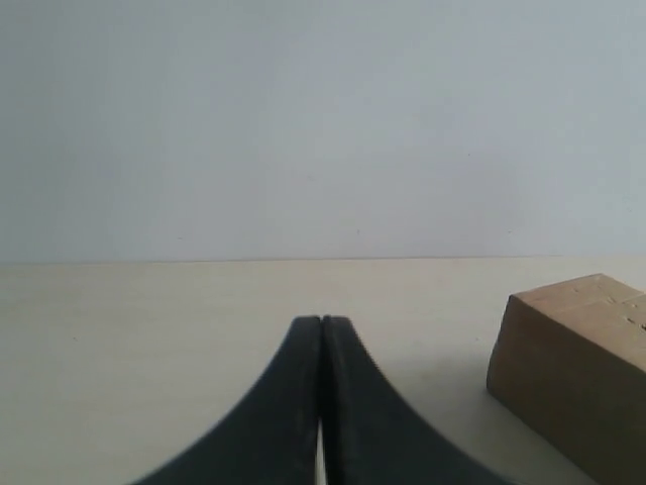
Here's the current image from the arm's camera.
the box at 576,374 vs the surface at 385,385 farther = box at 576,374
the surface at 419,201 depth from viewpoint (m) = 0.745
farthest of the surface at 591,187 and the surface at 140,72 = surface at 591,187
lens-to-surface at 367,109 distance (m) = 0.676
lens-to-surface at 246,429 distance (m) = 0.071
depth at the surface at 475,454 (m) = 0.408
